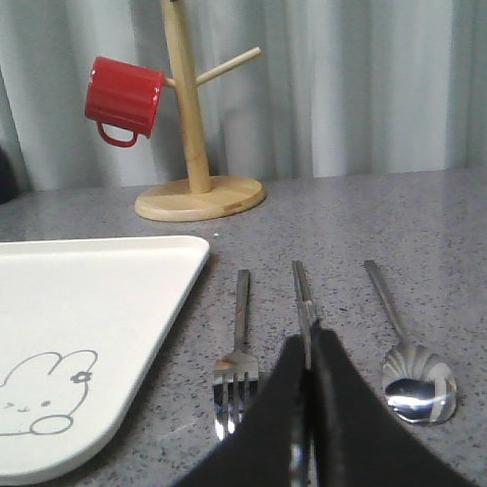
Input: Looking at this image, is the spoon located at <420, 387> placed to the right or the left of the fork located at <236, 369>?
Output: Right.
Input: How far should the fork located at <236, 369> move left/right, up/down and forward/back, in the camera's frame, to reach where the white plate located at <77, 315> is?
Output: Left 122 millimeters, up 13 millimeters, forward 93 millimeters.
Input: Should the gripper move down or up in the image if it needs to close in on the spoon located at <420, 387>?
Output: Down.
